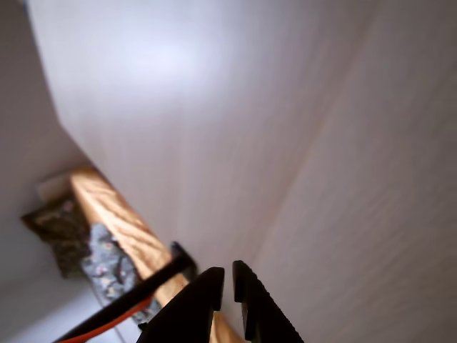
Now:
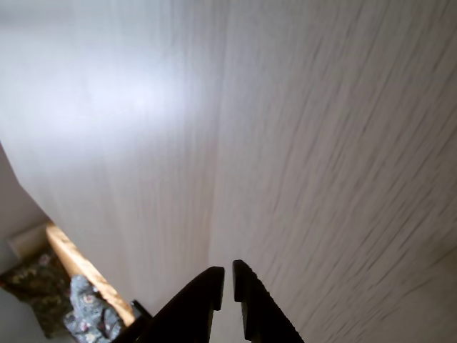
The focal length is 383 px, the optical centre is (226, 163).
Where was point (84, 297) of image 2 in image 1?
[103, 244]
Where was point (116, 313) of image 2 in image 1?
[132, 262]
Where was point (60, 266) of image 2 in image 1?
[81, 214]
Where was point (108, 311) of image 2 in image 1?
[125, 259]
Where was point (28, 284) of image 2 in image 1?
[51, 227]
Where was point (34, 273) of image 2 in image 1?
[57, 217]
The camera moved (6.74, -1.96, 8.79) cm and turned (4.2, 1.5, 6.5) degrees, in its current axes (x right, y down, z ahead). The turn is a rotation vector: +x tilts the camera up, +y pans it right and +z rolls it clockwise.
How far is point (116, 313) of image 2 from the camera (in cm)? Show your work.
In image 1: (132, 262)
Lens distortion: small
With the camera's turn undone = (132, 262) rotated by (-4.2, -1.5, -6.5) degrees = (133, 304)
Parallax in x = 133 - 116 = 17 px
Pixels from centre = 133 - 226 = -93 px
Depth = (focal length * move right - pixels from centre * move ahead) / parallax = (383 * 6.74 - (-93) * 8.79) / 17 = (2581.42 - (-817.47)) / 17 = 3398.89 / 17 = 199.9 cm
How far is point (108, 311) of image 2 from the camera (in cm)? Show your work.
In image 1: (125, 259)
Lens distortion: small
With the camera's turn undone = (125, 259) rotated by (-4.2, -1.5, -6.5) degrees = (125, 302)
Parallax in x = 125 - 108 = 17 px
Pixels from centre = 125 - 226 = -101 px
Depth = (focal length * move right - pixels from centre * move ahead) / parallax = (383 * 6.74 - (-101) * 8.79) / 17 = (2581.42 - (-887.79)) / 17 = 3469.21 / 17 = 204.1 cm
